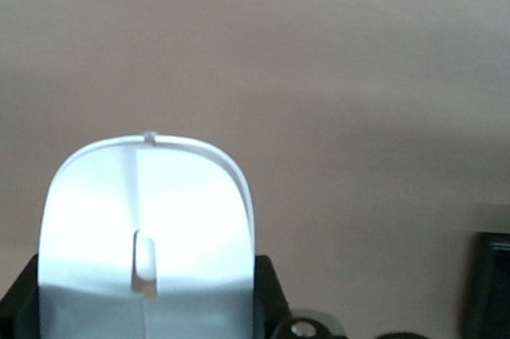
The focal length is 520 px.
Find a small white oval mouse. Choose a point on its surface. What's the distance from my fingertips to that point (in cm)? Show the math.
Where the fingertips would meet: pixel (150, 297), depth ≈ 16.4 cm
Small white oval mouse: pixel (146, 249), depth ≈ 12.6 cm
Forward = object depth - fingertip depth = 12.6 - 16.4 = -3.8 cm
Right of the fingertips ≈ 0.2 cm
Down from the fingertips ≈ -2.6 cm
Distance = √(forward² + right² + down²) = √((-3.8)² + 0.2² + (-2.6)²) = 4.6 cm
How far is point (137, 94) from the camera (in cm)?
32.1
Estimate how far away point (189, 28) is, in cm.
31.3
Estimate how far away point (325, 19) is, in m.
0.311
